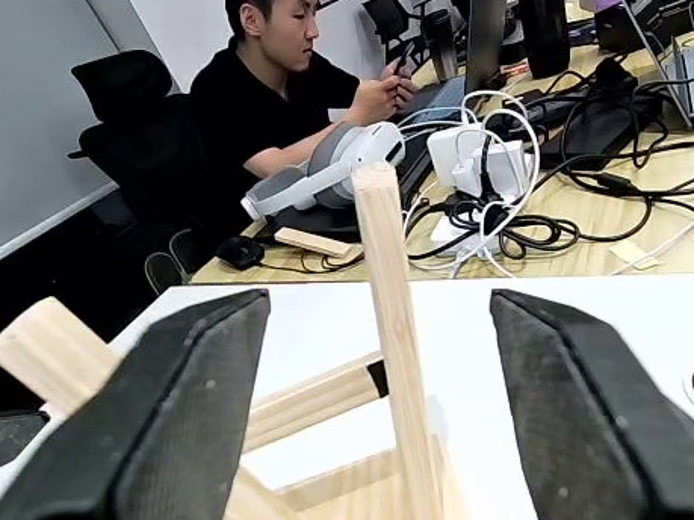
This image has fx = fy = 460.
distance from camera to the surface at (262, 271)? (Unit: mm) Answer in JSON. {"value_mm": 647}
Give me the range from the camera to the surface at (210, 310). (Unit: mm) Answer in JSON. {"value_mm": 82}
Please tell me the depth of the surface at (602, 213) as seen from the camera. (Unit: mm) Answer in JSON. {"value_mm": 448}
